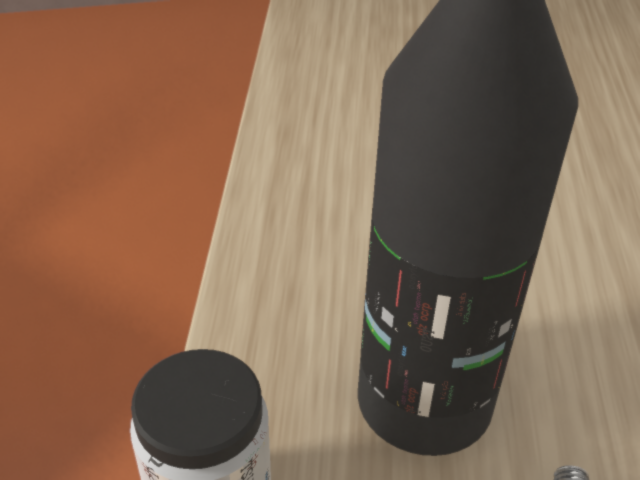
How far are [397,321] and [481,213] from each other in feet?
0.300

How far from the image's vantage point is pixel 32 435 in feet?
4.768

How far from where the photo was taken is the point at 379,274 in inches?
16.75

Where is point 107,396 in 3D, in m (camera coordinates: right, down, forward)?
(-0.394, 0.290, 1.517)

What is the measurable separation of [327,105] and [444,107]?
1.446ft

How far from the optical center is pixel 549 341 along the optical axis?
0.565 metres

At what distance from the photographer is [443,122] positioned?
1.119 feet

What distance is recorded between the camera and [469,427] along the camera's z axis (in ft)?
1.593

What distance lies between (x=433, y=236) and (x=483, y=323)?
6.6 centimetres

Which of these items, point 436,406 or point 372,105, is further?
point 372,105

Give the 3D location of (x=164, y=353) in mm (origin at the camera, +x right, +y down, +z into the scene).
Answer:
(-303, 221, 1594)

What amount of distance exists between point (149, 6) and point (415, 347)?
94.91 inches

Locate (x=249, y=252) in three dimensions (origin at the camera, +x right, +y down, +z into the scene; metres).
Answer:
(-0.054, 0.010, 0.625)

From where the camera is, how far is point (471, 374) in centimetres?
44.6

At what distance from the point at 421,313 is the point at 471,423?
10.6cm

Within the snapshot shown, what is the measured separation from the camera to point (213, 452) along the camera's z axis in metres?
0.372

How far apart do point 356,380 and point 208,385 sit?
0.162 meters

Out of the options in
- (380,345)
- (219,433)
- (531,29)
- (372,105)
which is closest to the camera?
(531,29)

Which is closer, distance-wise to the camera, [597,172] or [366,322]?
[366,322]

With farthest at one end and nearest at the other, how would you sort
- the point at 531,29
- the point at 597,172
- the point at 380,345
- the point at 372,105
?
the point at 372,105
the point at 597,172
the point at 380,345
the point at 531,29

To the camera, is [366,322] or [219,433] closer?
[219,433]

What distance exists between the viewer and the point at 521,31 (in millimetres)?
328

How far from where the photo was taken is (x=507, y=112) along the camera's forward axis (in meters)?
0.335
